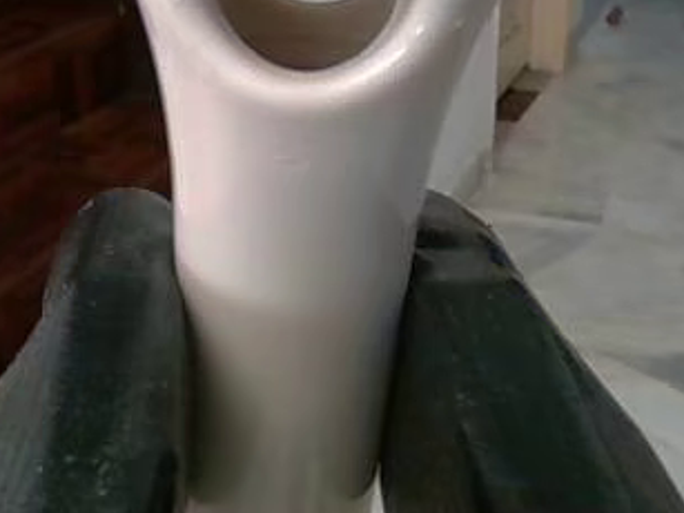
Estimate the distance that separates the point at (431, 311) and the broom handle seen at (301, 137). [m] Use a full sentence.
The real-world distance between the point at (431, 311) and the broom handle seen at (301, 137) is approximately 0.022 m.
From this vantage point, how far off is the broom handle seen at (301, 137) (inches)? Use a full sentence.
The broom handle seen at (301, 137) is at a depth of 2.5 in.
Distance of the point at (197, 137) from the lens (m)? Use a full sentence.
Relative to the camera, the point at (197, 137) sits at a depth of 0.066 m.
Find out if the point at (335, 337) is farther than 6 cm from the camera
yes
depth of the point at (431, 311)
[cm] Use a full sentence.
The point at (431, 311) sits 7.8 cm from the camera.
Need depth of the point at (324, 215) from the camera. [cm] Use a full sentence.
The range from the camera to the point at (324, 215) is 6.7 cm.
